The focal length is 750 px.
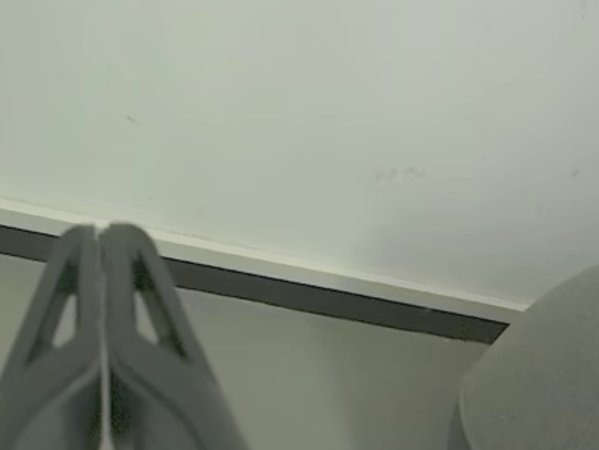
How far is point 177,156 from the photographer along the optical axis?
726 mm

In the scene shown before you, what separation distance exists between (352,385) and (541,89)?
0.347 metres

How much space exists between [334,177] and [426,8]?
19.1 centimetres

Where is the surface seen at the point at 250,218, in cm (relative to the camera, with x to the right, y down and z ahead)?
(-5.3, -0.6, 80.8)

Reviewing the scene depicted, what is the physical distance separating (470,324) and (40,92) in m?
0.589

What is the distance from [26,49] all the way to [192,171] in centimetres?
21.2

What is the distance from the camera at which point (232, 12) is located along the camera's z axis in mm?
640

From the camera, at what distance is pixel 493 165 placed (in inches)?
33.28

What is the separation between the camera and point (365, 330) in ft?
3.034

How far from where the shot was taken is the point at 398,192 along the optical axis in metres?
0.838

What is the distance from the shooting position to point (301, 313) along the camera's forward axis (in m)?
0.893

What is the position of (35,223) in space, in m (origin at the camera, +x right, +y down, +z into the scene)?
(-0.260, 0.003, 0.723)

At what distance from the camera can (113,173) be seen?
0.720 metres

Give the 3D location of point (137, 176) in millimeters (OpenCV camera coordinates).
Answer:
(-157, -46, 731)

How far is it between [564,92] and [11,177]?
53.8 cm

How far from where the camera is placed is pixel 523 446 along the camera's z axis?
2.151ft

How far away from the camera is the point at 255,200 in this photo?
2.597 ft
